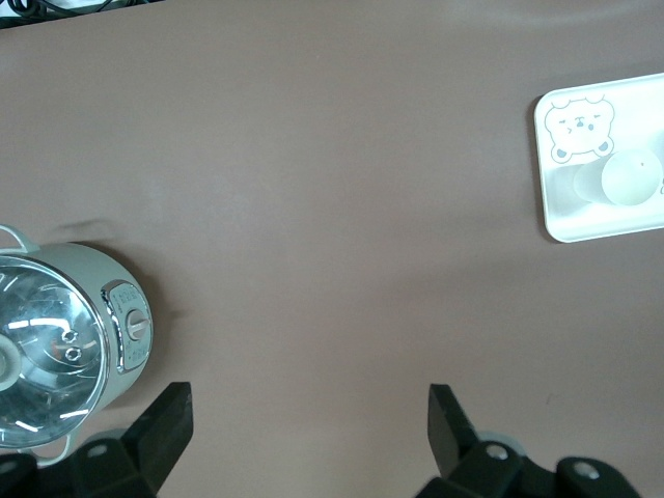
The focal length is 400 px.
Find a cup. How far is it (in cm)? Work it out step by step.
Pixel: (624, 178)
Endpoints: (613, 153), (623, 206)
Size in pixels = sqrt((623 - 613)**2 + (206 - 153)**2) = 54 px
Real size ~ 7.0 cm
Depth = focal length * real size / size in pixels = 400 * 7.0 / 54 = 51.9 cm
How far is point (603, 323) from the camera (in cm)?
61.3
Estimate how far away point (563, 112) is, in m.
0.580
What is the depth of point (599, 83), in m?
0.577
